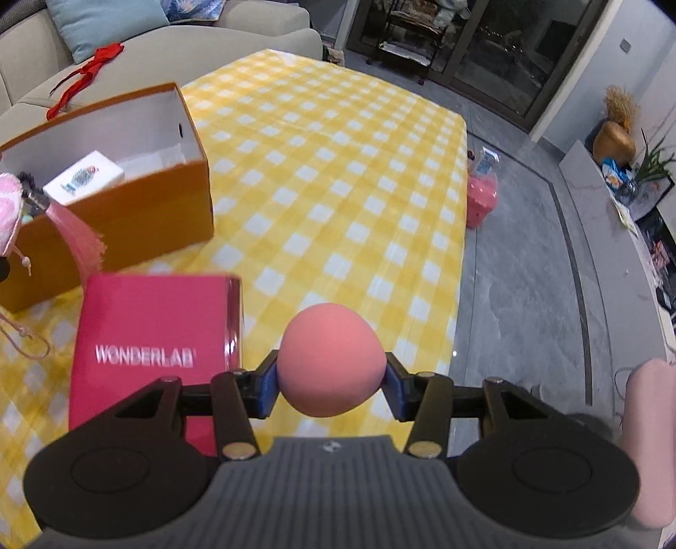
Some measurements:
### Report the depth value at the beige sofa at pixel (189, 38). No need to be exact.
The camera is 0.68 m from the beige sofa at pixel (189, 38).

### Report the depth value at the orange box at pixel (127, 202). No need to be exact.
The camera is 0.23 m from the orange box at pixel (127, 202).

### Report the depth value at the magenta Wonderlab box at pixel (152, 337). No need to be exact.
The camera is 0.16 m from the magenta Wonderlab box at pixel (152, 337).

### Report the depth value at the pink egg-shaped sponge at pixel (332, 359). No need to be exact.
The camera is 0.12 m from the pink egg-shaped sponge at pixel (332, 359).

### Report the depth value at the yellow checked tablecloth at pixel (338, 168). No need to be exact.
The camera is 0.45 m from the yellow checked tablecloth at pixel (338, 168).

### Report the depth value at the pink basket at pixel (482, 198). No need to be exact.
The camera is 0.95 m from the pink basket at pixel (482, 198).

